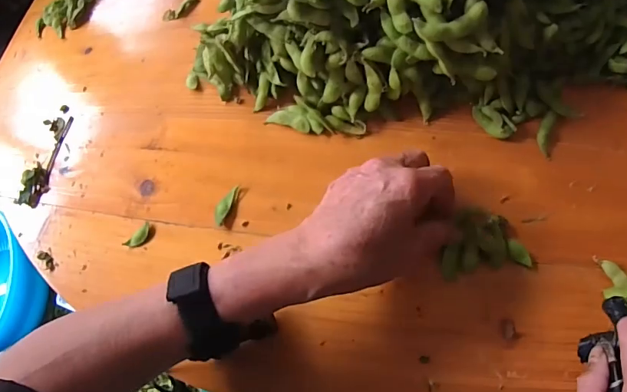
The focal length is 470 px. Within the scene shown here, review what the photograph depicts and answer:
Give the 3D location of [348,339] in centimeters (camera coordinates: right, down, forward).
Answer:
(2.5, 10.7, 34.0)

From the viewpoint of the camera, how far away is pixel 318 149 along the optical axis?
15.67 inches

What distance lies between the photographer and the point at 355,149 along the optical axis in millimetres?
393

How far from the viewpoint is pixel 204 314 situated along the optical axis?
0.264 meters

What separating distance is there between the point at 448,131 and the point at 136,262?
11.49 inches

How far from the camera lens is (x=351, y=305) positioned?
0.347 meters

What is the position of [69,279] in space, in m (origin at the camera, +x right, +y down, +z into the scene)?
(-0.232, 0.077, 0.398)

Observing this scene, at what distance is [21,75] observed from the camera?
51.7 centimetres

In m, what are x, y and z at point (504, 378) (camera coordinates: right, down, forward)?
(0.137, 0.136, 0.307)

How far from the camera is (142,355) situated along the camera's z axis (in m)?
0.254

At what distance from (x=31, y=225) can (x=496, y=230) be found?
0.445 m

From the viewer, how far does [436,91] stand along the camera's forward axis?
38.1cm

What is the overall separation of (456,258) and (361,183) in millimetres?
105

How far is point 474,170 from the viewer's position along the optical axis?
36.7cm

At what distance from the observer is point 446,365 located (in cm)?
31.9
